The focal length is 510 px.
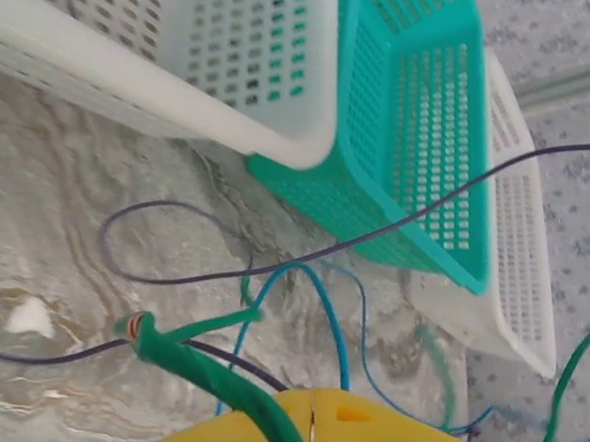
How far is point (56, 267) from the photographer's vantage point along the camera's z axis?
0.249 metres

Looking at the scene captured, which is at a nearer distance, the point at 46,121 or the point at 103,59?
the point at 103,59

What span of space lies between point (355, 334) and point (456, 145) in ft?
0.723

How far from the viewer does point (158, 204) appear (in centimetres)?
30.5

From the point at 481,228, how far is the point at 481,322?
0.291ft

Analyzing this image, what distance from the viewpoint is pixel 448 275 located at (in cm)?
38.7

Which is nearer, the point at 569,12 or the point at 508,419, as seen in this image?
the point at 569,12

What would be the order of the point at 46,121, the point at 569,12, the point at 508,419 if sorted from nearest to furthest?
the point at 46,121 → the point at 569,12 → the point at 508,419

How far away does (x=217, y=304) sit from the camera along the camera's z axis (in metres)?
0.332

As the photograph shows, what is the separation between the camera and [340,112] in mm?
282

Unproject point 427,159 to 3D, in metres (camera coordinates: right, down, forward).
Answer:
(0.137, -0.064, 0.530)

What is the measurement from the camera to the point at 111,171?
283 mm

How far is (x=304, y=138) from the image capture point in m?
0.257

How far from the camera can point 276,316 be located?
1.235 ft

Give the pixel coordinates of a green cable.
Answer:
(205, 360)

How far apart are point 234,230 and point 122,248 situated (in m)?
0.092

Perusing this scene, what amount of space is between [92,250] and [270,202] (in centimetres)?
15.6

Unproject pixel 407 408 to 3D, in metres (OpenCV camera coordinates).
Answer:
(0.116, 0.192, 0.520)
